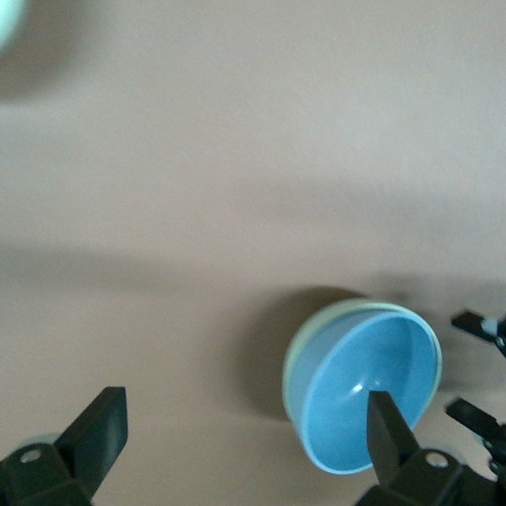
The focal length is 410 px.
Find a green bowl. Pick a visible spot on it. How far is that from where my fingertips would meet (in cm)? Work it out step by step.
Where the fingertips would meet: at (247, 412), depth ≈ 16.4 cm
Green bowl: at (296, 364), depth ≈ 31.5 cm
Forward = object depth - fingertip depth = 31.5 - 16.4 = 15.1 cm
Right of the fingertips ≈ 2.8 cm
Down from the fingertips ≈ 2.0 cm
Total distance = sqrt(forward^2 + right^2 + down^2) = sqrt(15.1^2 + 2.8^2 + 2.0^2) = 15.5 cm
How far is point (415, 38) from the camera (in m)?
0.310
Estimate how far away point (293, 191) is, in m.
0.326
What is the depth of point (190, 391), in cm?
36.0
